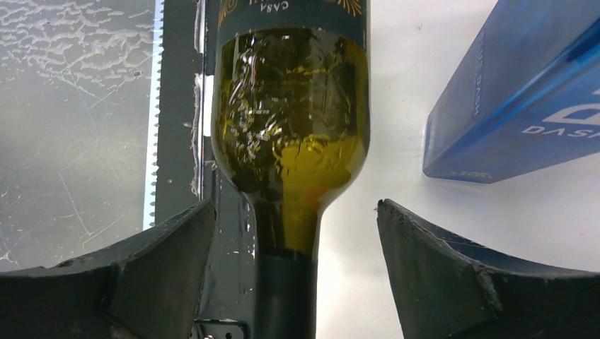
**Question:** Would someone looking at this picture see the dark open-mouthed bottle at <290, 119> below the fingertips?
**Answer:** No.

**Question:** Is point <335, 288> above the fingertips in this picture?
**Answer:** No.

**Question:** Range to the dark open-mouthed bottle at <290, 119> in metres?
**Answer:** 0.111 m or so.

